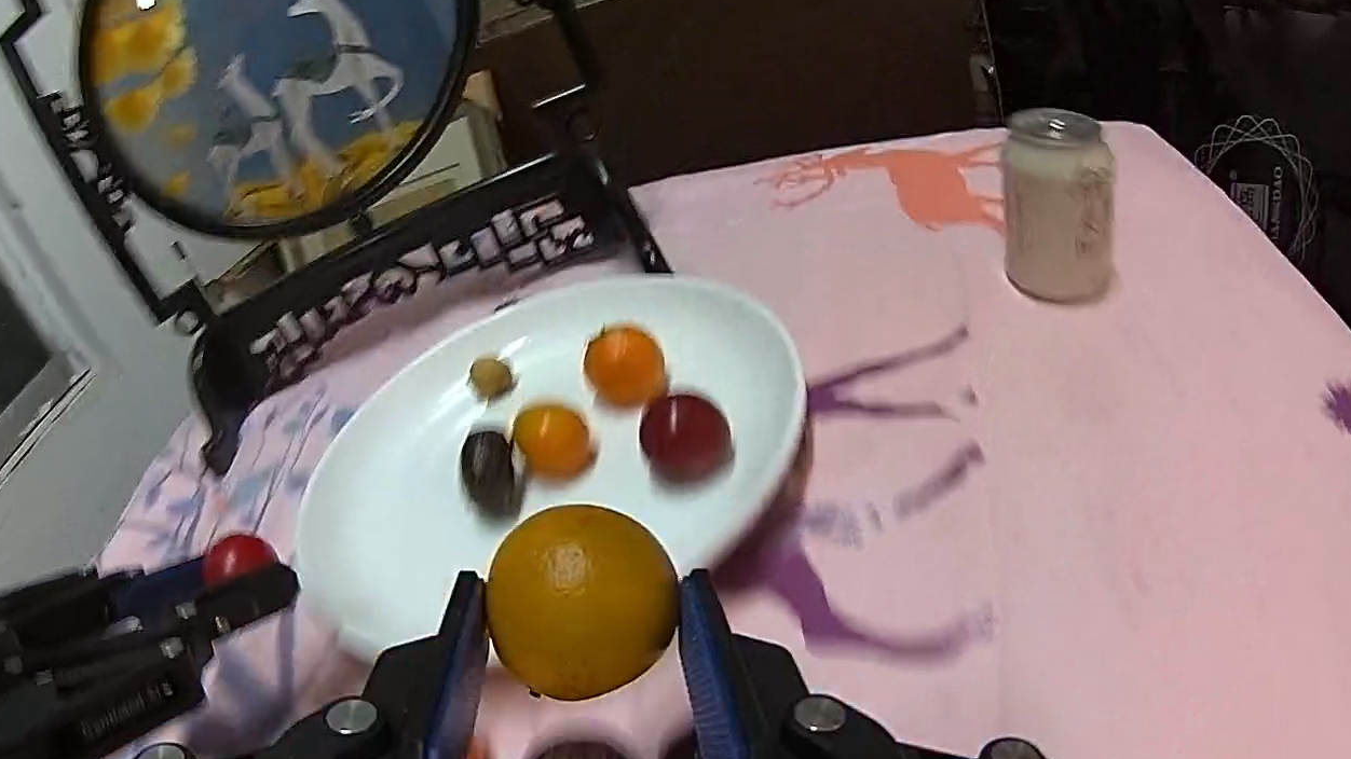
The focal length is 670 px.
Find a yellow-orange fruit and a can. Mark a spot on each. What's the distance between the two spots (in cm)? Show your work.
Yellow-orange fruit: at (582, 615), depth ≈ 10.9 cm
Can: at (1060, 205), depth ≈ 24.9 cm
Offset in the image plane ≈ 26.7 cm
Depth offset = 24.9 − 10.9 = 14.0 cm
Total distance = √(offset in the image plane² + depth offset²) = √(26.7² + 14.0²) = 30.1 cm
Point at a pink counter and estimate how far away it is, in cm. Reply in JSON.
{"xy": [1137, 582], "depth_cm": 16.6}
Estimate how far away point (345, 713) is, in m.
0.076
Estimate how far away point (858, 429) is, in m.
0.274
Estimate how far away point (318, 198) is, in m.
0.438
